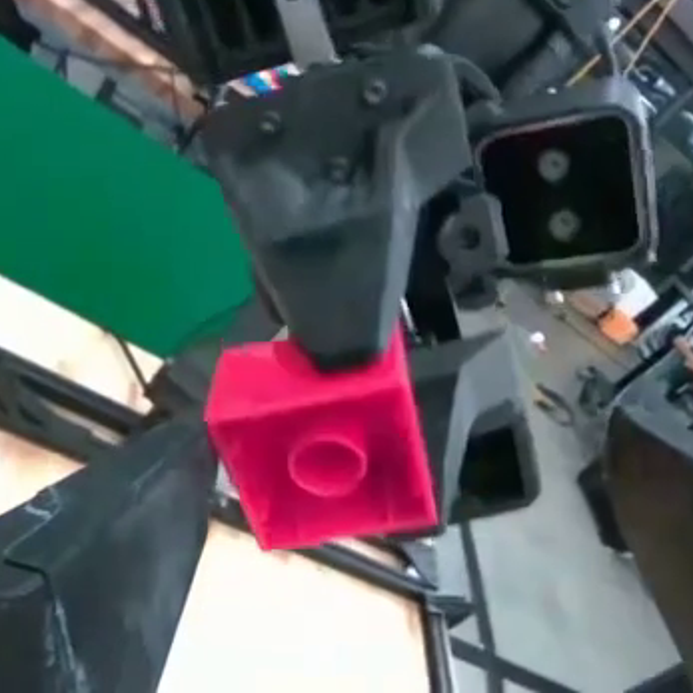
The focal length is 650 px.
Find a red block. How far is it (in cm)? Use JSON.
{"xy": [316, 432], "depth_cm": 10.2}
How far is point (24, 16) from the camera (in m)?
1.38
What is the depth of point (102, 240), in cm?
160.1
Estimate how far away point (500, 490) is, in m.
0.21
